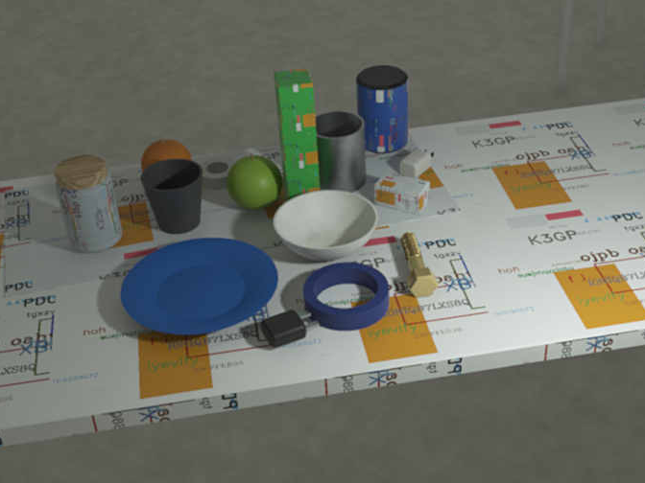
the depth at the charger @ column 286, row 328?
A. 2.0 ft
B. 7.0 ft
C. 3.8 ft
C
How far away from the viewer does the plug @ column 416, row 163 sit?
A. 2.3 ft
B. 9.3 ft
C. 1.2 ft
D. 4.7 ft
D
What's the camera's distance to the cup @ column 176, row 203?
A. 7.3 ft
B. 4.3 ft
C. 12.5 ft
B
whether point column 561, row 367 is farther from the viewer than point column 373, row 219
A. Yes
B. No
A
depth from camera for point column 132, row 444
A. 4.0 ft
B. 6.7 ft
B
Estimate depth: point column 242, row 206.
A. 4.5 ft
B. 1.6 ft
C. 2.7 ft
A
